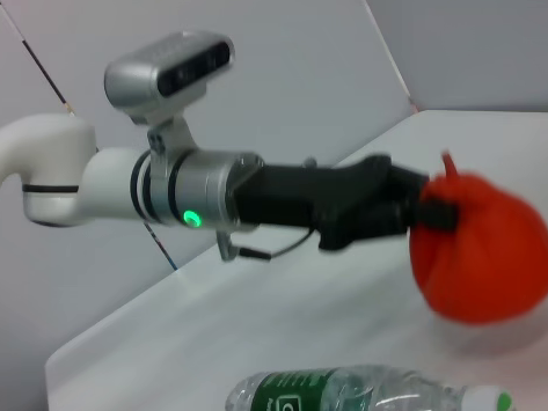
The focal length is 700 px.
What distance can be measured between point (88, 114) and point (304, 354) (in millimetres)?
442

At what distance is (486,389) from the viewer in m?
0.36

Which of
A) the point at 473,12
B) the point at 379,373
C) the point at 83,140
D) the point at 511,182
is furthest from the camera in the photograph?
the point at 473,12

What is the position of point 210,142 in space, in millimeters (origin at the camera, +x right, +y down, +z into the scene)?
(-82, -81, 910)

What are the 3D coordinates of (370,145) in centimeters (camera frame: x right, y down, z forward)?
(13.3, -8.4, 97.1)

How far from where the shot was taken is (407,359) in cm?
49.1

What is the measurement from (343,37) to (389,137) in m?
0.15

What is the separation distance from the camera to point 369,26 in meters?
0.96

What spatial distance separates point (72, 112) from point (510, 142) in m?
0.50

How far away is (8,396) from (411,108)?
0.65 m

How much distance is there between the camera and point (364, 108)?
0.98 m

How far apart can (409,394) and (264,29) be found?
63.7cm

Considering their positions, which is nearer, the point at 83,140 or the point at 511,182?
the point at 83,140

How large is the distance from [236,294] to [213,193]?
0.958ft

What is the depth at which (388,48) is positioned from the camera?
97.3 cm

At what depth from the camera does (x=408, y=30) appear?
2.961ft

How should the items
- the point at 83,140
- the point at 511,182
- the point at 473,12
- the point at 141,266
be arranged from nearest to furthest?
the point at 83,140 < the point at 511,182 < the point at 473,12 < the point at 141,266

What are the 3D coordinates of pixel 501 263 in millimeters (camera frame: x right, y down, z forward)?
(125, 32, 383)

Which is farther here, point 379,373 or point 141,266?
point 141,266

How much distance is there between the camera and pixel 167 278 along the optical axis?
35.49 inches

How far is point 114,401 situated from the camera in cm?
66.7

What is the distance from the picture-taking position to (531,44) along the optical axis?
723 millimetres

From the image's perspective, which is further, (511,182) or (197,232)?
(197,232)
